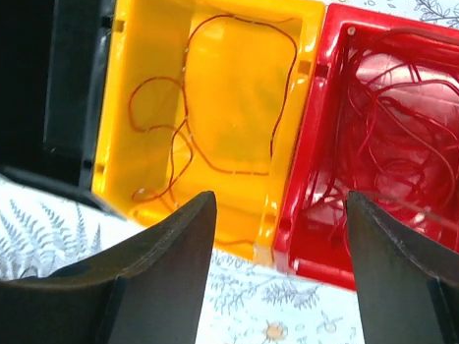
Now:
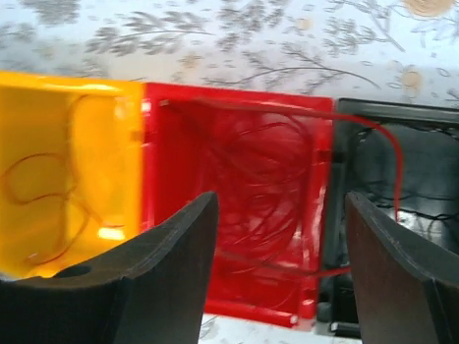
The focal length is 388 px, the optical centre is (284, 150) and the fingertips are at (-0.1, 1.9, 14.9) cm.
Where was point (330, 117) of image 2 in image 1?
out of view
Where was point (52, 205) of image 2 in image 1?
[163, 138]
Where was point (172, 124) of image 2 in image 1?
[342, 60]
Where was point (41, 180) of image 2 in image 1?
[158, 107]
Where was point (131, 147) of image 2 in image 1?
[301, 81]
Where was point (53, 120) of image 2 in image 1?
[177, 40]
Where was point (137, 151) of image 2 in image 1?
[305, 86]
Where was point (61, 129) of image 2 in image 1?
[182, 52]
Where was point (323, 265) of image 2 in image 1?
out of view
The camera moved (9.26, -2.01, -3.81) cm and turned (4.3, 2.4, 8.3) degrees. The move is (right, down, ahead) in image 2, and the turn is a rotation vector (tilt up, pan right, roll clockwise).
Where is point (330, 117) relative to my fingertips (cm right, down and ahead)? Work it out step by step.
Same point in image 1: out of view, so can't triangulate
Depth ≈ 22.7 cm
Right of the camera = (x - centre x) * depth / focal length = (330 - 284) * 22.7 / 388 = 2.7 cm
Down from the camera = (y - centre y) * depth / focal length = (117 - 150) * 22.7 / 388 = -1.9 cm
From the fingertips = (right, down, depth) - fingertips = (2.7, -1.9, 22.7) - (-0.1, 1.9, 14.9) = (2.8, -3.8, 7.8) cm
Would closing now pinch that exact spot? no
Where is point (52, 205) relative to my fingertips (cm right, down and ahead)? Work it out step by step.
Same point in image 1: (163, 138)
Lens distortion: small
With the camera's turn undone = (163, 138) rotated by (-4.3, -2.4, -8.3) degrees = (146, 186)
Disparity in x = 146 - 52 = 94 px
Pixels from centre = 146 - 284 = -138 px
Depth = (focal length * move right - pixels from centre * move ahead) / disparity = (388 * 9.26 - (-138) * (-3.81)) / 94 = (3592.88 - 525.78) / 94 = 3067.1 / 94 = 32.6 cm
Right of the camera ≈ -19.8 cm
Down from the camera ≈ 4.7 cm
From the fingertips = (right, down, depth) - fingertips = (-19.8, 4.7, 32.6) - (-0.1, 1.9, 14.9) = (-19.7, 2.8, 17.7) cm
Would closing now pinch that exact spot? no
